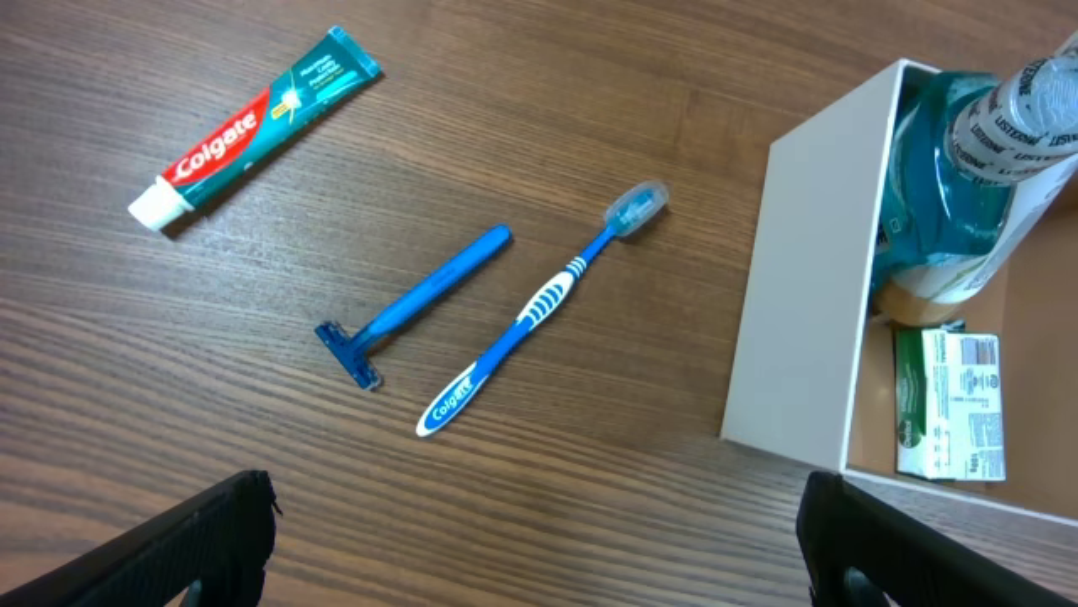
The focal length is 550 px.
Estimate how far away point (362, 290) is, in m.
0.292
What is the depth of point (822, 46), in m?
0.355
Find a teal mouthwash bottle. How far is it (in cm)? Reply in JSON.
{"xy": [986, 128], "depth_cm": 18.7}
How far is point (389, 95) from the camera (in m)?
0.305
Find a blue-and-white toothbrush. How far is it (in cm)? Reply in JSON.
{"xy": [642, 201], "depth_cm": 30.2}
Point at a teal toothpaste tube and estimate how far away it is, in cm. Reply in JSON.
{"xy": [334, 68], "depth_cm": 29.2}
